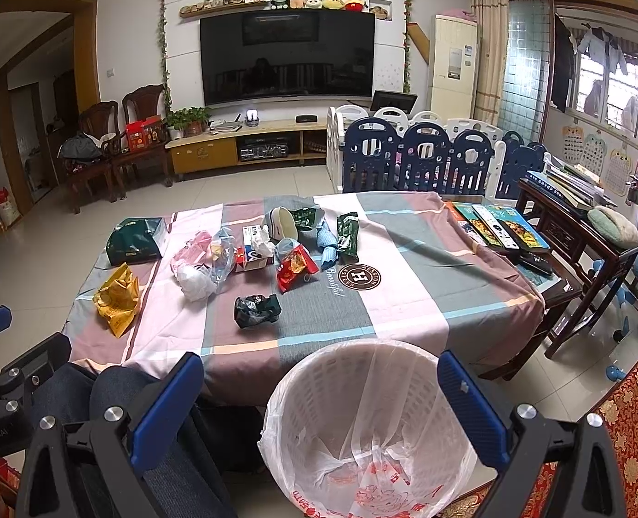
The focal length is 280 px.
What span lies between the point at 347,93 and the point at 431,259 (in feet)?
8.373

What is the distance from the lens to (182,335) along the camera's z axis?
1.388ft

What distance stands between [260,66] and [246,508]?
303.9cm

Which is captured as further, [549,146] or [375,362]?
[549,146]

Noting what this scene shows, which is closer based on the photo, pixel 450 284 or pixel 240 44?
pixel 450 284

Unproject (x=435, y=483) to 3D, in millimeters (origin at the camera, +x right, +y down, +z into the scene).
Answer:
(155, 296, 262)

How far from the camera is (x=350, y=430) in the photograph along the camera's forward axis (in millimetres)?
447

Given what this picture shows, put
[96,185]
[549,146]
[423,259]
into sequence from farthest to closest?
[96,185], [549,146], [423,259]

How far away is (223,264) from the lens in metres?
0.512

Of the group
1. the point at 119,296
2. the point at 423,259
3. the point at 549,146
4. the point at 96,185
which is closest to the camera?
the point at 119,296

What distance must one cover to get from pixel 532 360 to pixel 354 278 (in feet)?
2.976

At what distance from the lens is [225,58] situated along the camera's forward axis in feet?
6.867

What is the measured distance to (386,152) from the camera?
1.683 m

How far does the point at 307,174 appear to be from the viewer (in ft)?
7.803

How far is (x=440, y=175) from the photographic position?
1.796 meters

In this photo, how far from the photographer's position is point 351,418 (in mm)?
441

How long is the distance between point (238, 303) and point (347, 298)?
194mm

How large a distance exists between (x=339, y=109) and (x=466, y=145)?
105.4cm

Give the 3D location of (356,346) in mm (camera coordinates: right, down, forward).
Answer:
(56, 130, 407)

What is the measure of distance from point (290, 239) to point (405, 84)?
285.8cm

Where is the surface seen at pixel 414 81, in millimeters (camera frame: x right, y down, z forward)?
(1024, -1956, 2521)

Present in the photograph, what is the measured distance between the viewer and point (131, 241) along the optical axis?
57.2cm
